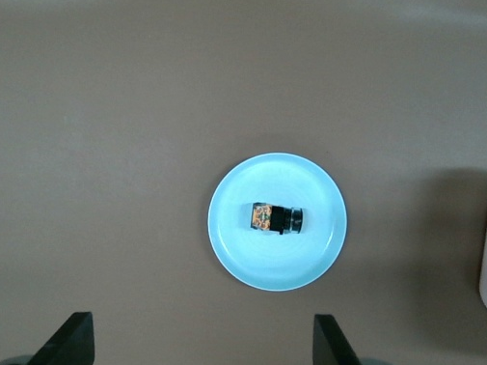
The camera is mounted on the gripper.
Q1. pointing line of jaws within 5 centimetres of the blue plate at (x=272, y=261)
True or false?
A1. false

Q2. Along the viewing direction, how far away is the blue plate at (x=272, y=261), in centimetres?
A2. 51.9 centimetres

